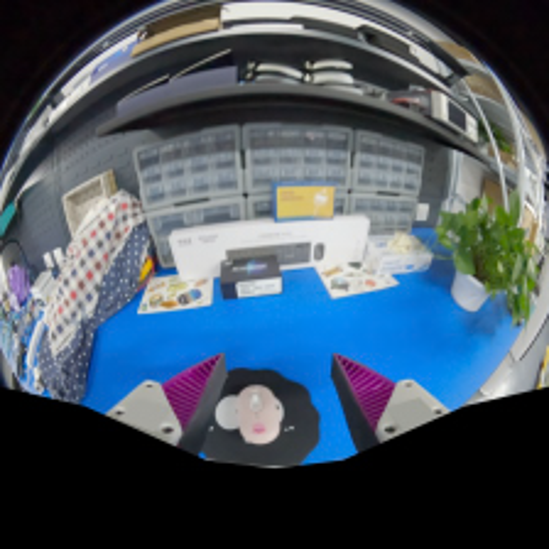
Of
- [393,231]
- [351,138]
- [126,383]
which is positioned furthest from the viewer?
[393,231]

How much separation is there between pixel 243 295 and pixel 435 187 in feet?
3.194

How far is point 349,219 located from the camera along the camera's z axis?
1.786 feet

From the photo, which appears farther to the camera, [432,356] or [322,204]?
[322,204]

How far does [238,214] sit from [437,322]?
1.933 ft

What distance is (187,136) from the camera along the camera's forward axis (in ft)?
1.323

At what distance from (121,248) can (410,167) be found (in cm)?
89.8

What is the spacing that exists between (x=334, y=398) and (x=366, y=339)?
0.148 metres

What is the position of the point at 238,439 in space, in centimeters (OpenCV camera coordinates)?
(-5.4, 25.1, 24.6)

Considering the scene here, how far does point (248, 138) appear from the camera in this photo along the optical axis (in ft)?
1.431

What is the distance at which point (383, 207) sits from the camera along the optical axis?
0.602 meters

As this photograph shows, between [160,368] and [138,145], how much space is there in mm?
670

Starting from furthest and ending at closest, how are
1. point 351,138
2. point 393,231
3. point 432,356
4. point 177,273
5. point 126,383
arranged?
point 393,231
point 177,273
point 351,138
point 432,356
point 126,383

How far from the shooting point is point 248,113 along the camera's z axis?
517 millimetres

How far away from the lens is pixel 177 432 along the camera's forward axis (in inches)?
2.39

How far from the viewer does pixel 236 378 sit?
1.111 feet

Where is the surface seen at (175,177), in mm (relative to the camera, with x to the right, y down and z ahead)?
(-256, -247, 468)

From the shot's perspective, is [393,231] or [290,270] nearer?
[290,270]

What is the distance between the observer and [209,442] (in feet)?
0.780

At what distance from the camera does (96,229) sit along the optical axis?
409mm

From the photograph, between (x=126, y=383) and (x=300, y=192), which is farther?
(x=300, y=192)

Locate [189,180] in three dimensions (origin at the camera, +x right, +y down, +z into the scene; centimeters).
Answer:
(-21.7, -23.9, 48.1)

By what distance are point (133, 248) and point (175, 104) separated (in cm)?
39.6
